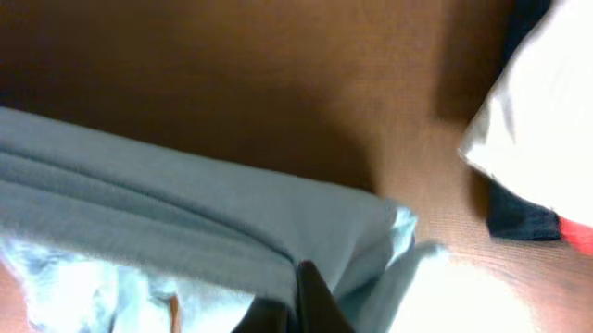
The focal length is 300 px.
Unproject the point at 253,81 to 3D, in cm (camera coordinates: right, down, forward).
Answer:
(-4.0, -8.3, 29.8)

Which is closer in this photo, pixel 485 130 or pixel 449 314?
pixel 485 130

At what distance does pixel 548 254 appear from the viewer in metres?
0.274

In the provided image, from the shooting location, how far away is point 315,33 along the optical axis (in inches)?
11.09

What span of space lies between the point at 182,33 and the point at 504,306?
0.417 m

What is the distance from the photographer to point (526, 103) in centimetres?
20.0

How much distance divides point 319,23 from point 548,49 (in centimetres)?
17.6

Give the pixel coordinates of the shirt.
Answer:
[185, 213]

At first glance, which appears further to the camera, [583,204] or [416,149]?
[416,149]

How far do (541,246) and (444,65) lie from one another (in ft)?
0.622

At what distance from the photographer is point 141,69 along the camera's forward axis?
1.039 feet

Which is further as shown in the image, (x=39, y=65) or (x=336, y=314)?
(x=39, y=65)

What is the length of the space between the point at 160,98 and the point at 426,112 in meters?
0.267

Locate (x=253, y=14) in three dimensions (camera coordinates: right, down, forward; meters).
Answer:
(-0.039, -0.147, 0.289)

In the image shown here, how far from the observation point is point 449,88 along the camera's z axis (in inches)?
10.58

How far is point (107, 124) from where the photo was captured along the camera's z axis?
33.3 centimetres

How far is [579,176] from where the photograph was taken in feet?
0.666

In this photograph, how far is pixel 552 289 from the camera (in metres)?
0.279
